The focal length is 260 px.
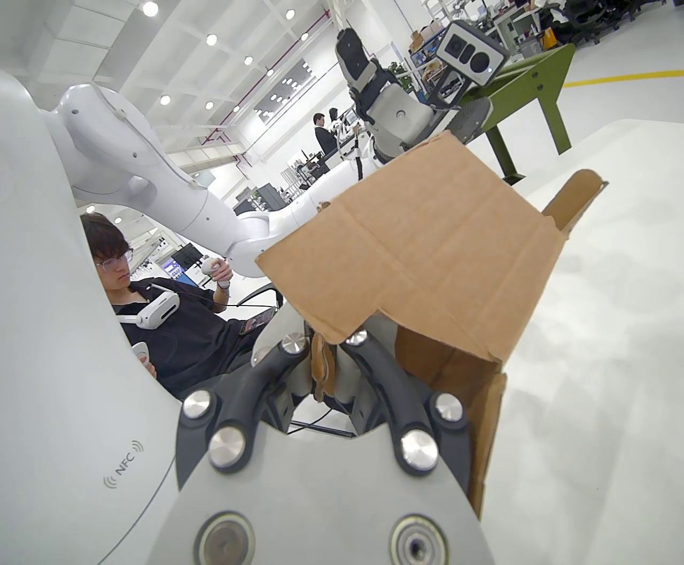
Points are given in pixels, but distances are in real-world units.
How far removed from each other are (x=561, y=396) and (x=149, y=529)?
1.267 ft

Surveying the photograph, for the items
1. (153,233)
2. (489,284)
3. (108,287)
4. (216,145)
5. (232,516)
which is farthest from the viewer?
(216,145)

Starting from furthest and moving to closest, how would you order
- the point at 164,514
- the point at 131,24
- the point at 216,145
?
1. the point at 216,145
2. the point at 131,24
3. the point at 164,514

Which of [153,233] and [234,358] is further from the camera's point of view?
[153,233]

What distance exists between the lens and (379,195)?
98 millimetres

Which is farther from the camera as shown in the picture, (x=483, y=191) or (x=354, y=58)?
(x=354, y=58)

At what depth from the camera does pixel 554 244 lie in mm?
107

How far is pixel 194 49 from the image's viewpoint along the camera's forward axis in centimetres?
421.5

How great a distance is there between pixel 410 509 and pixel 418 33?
641.8 centimetres

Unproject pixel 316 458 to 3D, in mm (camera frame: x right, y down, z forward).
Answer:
(-2, 40, 56)

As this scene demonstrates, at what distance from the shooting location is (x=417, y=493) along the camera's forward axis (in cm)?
5.0

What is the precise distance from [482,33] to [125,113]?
0.414m

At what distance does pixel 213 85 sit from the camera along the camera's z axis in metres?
5.319

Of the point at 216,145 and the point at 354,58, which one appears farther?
the point at 216,145

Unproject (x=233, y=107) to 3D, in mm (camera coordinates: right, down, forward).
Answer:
(-2137, -3842, 5773)

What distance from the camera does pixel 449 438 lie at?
0.061 metres

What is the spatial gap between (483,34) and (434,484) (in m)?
0.349

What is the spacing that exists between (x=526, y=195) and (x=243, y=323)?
0.945 metres

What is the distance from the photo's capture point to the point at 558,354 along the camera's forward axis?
0.255 meters

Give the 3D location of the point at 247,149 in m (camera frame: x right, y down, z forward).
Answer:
(-1.811, -2.871, 5.822)

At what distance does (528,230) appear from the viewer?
0.106 meters

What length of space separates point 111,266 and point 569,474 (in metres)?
1.038

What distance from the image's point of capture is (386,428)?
0.061 metres
